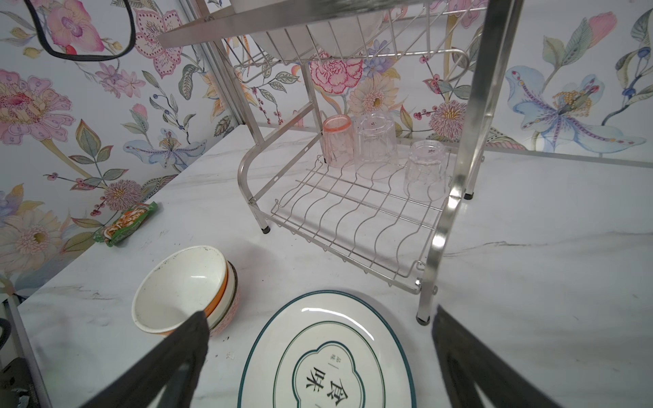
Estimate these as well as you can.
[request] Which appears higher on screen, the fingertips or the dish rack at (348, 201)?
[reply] The dish rack at (348, 201)
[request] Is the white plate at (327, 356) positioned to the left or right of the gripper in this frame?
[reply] Right
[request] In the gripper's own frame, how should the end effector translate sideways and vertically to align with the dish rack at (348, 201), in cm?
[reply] 7 cm to the right / 14 cm down
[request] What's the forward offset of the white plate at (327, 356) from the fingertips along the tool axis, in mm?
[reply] 109 mm
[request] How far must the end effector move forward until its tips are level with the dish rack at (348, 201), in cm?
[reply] 35 cm
